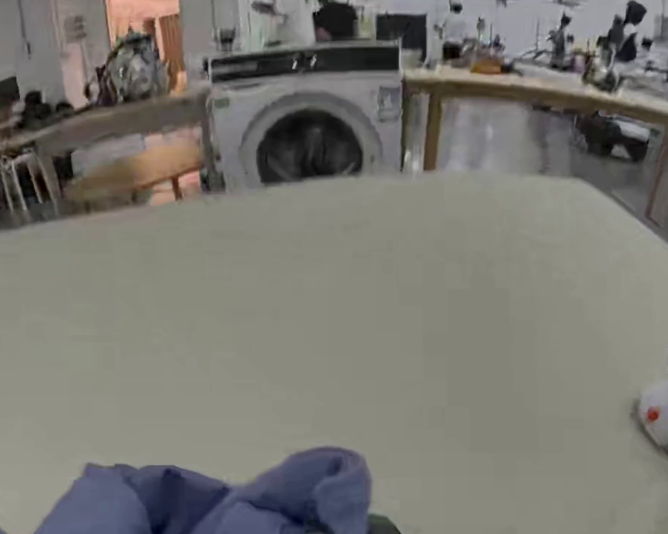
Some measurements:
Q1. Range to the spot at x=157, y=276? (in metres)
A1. Depth: 0.583 m.

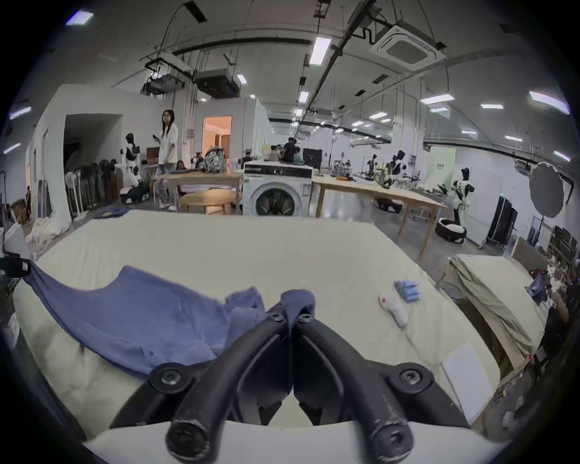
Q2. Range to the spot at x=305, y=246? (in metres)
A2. Depth: 0.728 m.

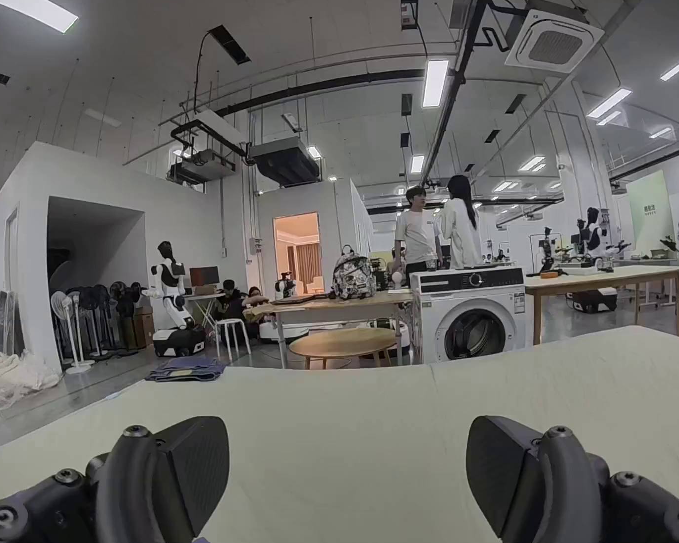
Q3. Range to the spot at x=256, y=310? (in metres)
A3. Depth: 1.576 m.

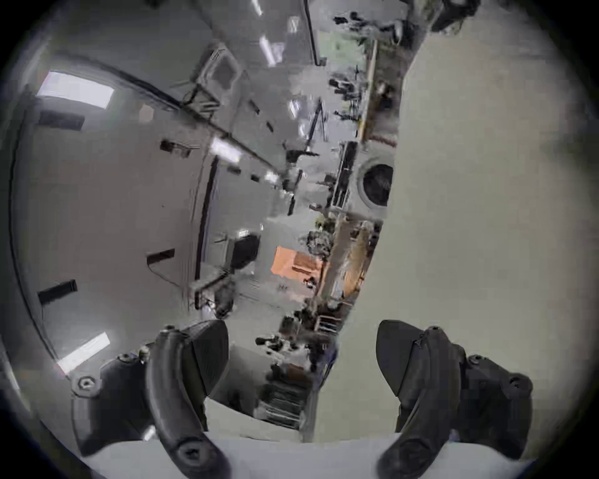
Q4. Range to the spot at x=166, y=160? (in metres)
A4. Depth: 3.578 m.

